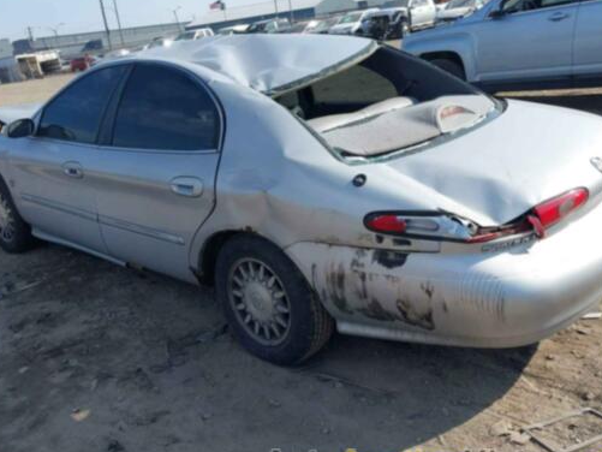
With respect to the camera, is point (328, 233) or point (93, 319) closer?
point (328, 233)

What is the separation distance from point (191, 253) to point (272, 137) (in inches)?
33.2

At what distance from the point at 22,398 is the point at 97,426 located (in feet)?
1.91

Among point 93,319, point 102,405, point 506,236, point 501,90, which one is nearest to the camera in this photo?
point 506,236

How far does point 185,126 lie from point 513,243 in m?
1.84

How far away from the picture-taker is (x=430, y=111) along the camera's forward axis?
11.8ft

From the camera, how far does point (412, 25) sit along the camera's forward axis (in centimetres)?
3056

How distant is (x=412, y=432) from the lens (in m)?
2.85

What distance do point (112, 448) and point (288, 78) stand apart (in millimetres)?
2063

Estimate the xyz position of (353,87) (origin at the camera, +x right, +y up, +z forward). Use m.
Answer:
(0.35, 0.93, 4.44)

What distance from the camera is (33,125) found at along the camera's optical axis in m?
4.74

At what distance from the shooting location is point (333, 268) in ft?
9.56

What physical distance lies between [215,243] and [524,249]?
1584mm

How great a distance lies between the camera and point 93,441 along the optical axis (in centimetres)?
302

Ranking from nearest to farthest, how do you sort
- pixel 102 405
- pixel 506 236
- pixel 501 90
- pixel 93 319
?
pixel 506 236 → pixel 102 405 → pixel 93 319 → pixel 501 90

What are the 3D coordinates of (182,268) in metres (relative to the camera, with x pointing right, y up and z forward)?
(-0.67, -0.24, 3.74)

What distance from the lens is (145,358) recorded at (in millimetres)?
3681

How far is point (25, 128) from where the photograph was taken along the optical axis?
474 cm

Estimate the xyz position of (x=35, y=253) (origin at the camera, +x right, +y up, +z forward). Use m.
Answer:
(-2.21, -0.22, 5.51)

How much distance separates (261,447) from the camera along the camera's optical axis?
2853 millimetres

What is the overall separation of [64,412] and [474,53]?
7.15 meters

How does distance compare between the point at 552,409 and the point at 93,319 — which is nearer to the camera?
the point at 552,409

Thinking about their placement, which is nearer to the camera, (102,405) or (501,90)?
(102,405)
